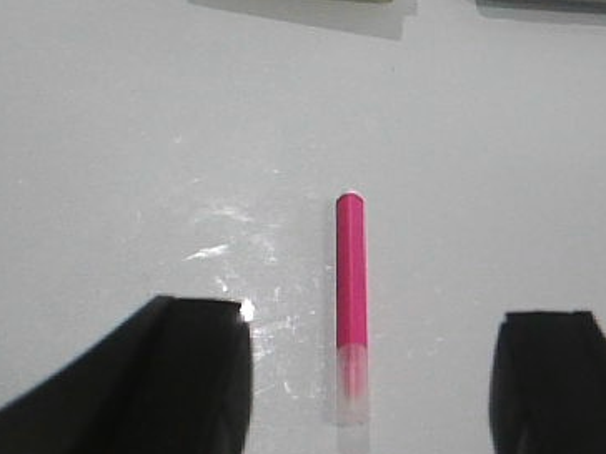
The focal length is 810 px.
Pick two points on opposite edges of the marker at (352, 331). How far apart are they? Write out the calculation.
Actual span ≈ 12.4 cm
Opposite edges: (352, 193), (352, 423)
Span in the image = 423 − 193 = 230 px
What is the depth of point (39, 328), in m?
0.39
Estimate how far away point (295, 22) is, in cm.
56.4
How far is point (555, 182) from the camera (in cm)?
49.3
